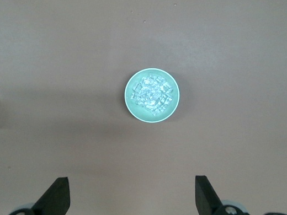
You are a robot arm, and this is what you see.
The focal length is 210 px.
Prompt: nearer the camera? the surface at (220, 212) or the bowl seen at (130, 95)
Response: the surface at (220, 212)

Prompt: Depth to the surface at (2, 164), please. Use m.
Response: 0.625 metres

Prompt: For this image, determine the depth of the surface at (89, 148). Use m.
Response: 0.609 metres

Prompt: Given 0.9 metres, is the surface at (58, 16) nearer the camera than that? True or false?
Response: true

